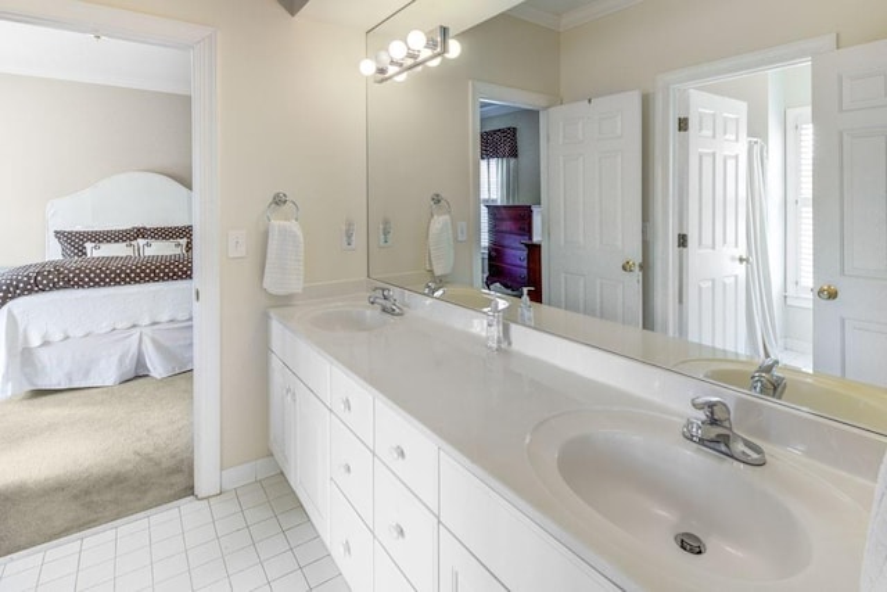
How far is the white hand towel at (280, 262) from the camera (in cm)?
228.3
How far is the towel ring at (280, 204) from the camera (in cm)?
231.4
